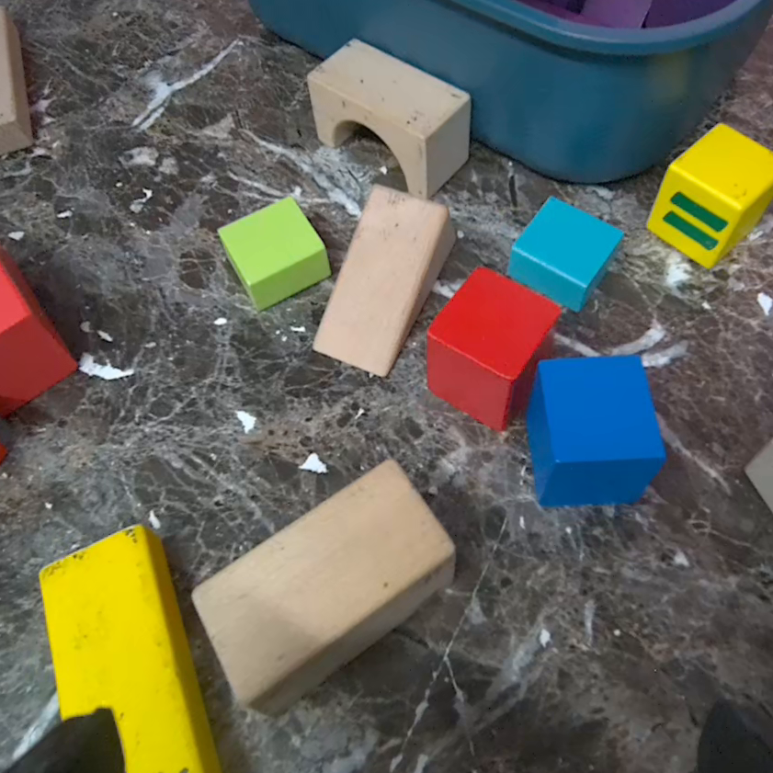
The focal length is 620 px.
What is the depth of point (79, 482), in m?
0.20
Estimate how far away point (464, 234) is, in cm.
23.9
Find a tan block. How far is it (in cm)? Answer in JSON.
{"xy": [348, 570], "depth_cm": 15.0}
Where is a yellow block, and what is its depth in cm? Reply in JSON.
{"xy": [122, 662], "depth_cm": 15.6}
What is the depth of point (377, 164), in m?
0.26
